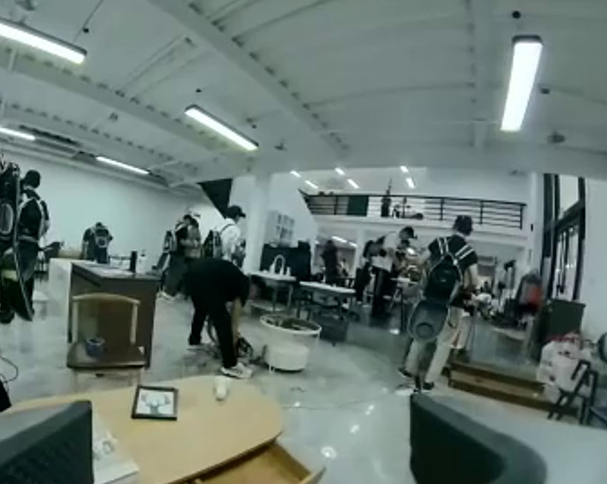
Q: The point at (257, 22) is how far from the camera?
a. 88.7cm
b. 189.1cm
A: b. 189.1cm
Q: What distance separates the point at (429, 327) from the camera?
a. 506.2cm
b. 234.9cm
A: b. 234.9cm
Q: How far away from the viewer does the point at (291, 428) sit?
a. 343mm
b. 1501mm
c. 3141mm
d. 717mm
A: b. 1501mm
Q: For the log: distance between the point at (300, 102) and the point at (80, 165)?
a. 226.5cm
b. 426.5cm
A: b. 426.5cm
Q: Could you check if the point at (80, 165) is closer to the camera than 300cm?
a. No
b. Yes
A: a. No
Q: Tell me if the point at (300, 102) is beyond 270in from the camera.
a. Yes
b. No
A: b. No
